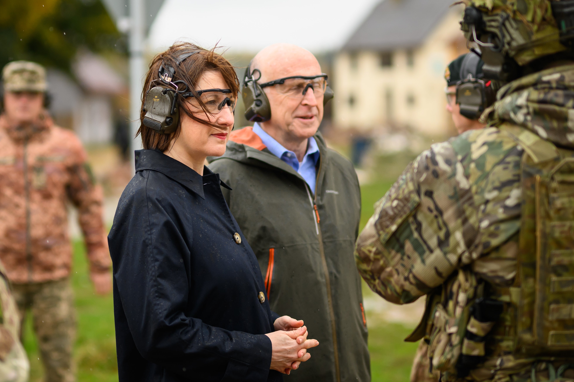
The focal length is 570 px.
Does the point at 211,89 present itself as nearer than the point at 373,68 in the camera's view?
Yes

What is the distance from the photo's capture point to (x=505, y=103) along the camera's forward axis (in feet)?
6.92

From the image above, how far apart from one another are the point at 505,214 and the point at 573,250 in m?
0.25

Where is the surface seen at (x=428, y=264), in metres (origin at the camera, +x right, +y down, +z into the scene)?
(0.53, 0.27, 2.13)

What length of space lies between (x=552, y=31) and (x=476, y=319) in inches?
41.5

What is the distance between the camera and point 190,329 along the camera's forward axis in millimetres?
2164

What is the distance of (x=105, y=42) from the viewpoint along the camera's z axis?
32.2 metres

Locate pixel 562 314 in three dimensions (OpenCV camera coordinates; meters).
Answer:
(0.95, 0.42, 1.95)

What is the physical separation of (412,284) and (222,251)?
30.4 inches

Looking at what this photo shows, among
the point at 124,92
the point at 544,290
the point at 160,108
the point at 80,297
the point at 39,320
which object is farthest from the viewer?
the point at 124,92

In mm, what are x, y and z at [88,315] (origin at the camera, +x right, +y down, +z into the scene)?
(-2547, 1605, 7309)

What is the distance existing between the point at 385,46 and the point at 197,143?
53679 mm

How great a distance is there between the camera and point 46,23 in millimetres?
25094

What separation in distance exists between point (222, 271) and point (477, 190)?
40.9 inches

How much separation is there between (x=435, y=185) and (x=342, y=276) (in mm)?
1344

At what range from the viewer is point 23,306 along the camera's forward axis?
493 cm

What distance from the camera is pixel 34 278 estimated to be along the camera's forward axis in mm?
4891

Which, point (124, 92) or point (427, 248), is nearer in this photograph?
point (427, 248)

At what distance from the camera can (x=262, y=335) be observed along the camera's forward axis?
2377 mm

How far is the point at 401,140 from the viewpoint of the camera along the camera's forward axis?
28.1 meters

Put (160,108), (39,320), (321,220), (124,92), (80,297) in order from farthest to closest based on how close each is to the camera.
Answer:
(124,92) > (80,297) > (39,320) > (321,220) > (160,108)

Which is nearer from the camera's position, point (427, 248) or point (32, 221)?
point (427, 248)

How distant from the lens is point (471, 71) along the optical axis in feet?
11.2
